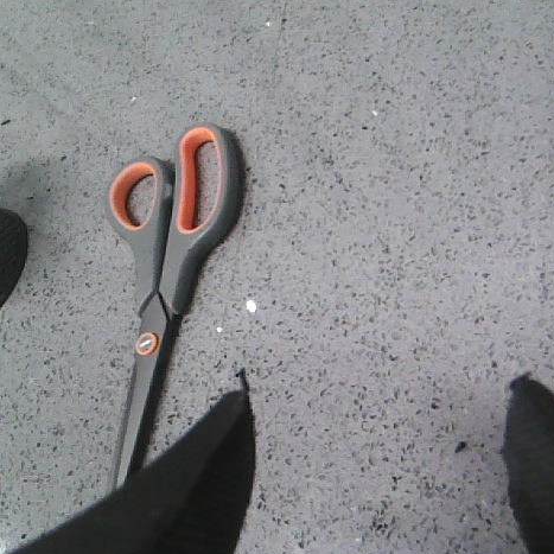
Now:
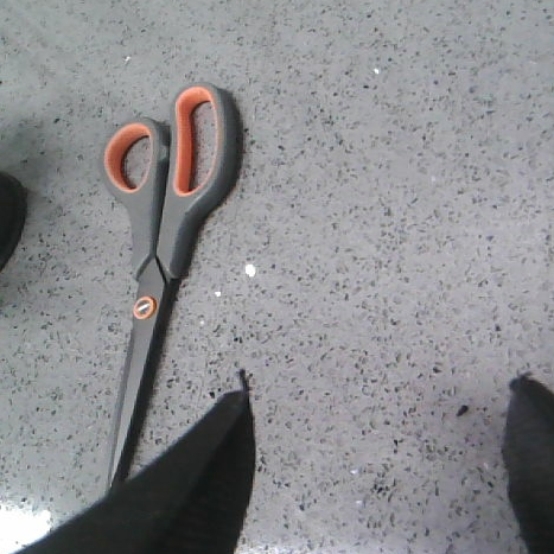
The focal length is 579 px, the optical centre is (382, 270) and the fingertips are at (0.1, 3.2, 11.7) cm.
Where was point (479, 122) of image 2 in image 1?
[474, 163]
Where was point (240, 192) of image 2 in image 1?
[242, 229]
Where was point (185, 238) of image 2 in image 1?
[187, 274]
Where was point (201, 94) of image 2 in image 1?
[204, 134]
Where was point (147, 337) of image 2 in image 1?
[149, 373]
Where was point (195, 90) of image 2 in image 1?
[198, 130]
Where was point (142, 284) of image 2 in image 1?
[145, 319]
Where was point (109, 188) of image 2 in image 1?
[114, 224]
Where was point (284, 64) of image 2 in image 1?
[285, 106]
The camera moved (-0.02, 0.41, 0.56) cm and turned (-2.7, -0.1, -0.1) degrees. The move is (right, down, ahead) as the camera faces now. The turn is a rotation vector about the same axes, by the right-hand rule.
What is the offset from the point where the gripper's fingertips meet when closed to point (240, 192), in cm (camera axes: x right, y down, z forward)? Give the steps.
Match in image 1: (242, 229)
Lens distortion: small
With the camera's turn undone = (242, 229) rotated by (2.7, 0.1, 0.1) degrees = (243, 201)
Shift in y = 201 - 192 = 9 px, too small to triangulate
Estimated depth ≈ 28.3 cm
Right of the camera = (x - centre x) · depth / focal length = (240 - 382) · 28.3 / 579 = -6.9 cm
Down from the camera = (y - centre y) · depth / focal length = (192 - 270) · 28.3 / 579 = -3.8 cm
Offset = (right, down, depth) - fingertips = (-6.9, -3.8, 28.3) - (0.1, 3.2, 11.7) = (-7.0, -7.0, 16.6) cm
Would closing now pinch that exact spot? no
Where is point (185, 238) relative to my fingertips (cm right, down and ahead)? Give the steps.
Match in image 1: (187, 274)
Lens distortion: small
With the camera's turn undone = (187, 274) rotated by (2.7, 0.1, 0.1) degrees = (188, 246)
Shift in y = 246 - 238 = 8 px, too small to triangulate
Estimated depth ≈ 27.4 cm
Right of the camera = (x - centre x) · depth / focal length = (185 - 382) · 27.4 / 579 = -9.3 cm
Down from the camera = (y - centre y) · depth / focal length = (238 - 270) · 27.4 / 579 = -1.5 cm
Offset = (right, down, depth) - fingertips = (-9.3, -1.5, 27.4) - (0.1, 3.2, 11.7) = (-9.4, -4.7, 15.7) cm
Would closing now pinch that exact spot? no
